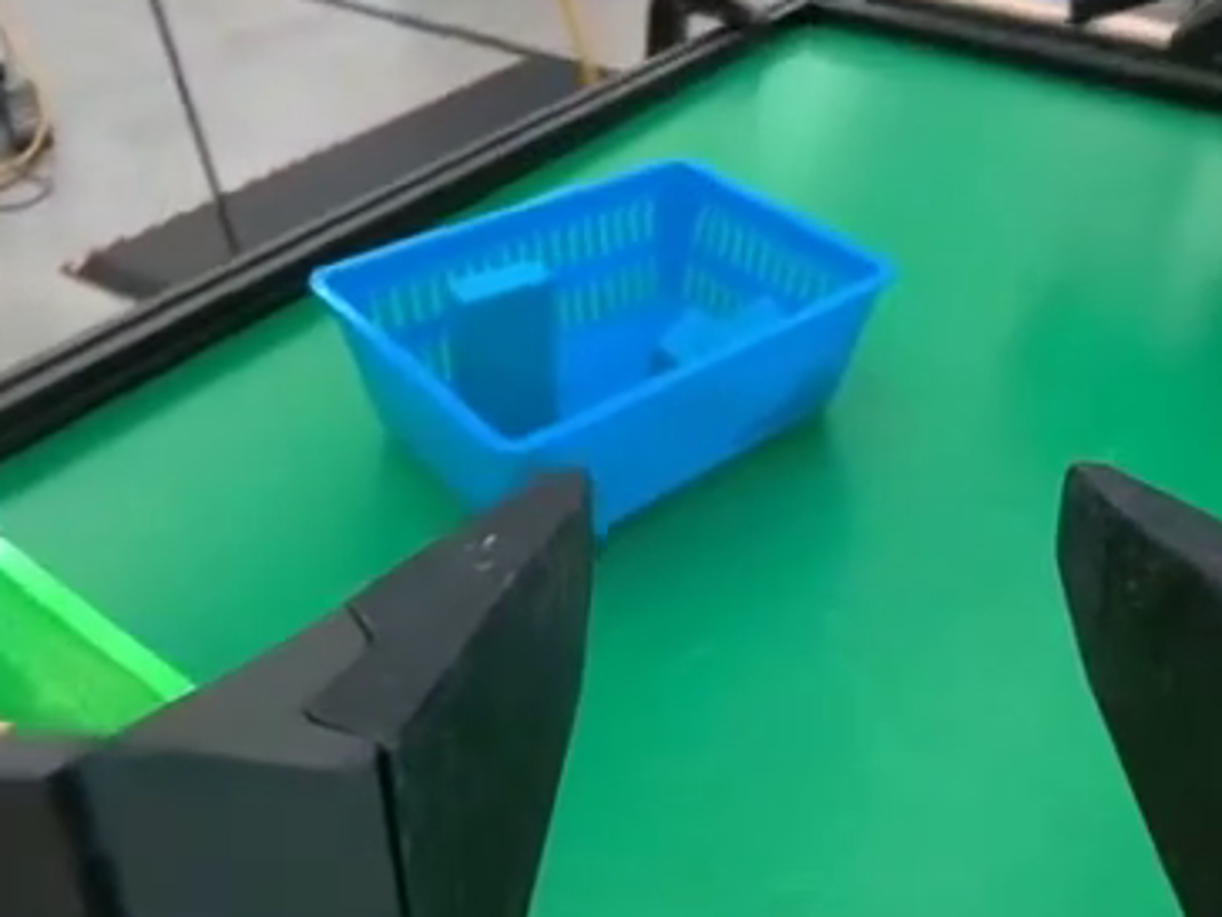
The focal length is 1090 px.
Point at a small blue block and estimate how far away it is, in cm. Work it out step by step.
Location: (501, 327)
Edges: (451, 349), (555, 349)
Span in the image = 555 - 451 = 104 px
True span ~ 3.2 cm
Distance from the camera = focal length * true span / span in the image = 1090 * 3.2 / 104 = 33.5 cm
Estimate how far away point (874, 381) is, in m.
0.400
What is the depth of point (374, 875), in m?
0.057
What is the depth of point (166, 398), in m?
0.371
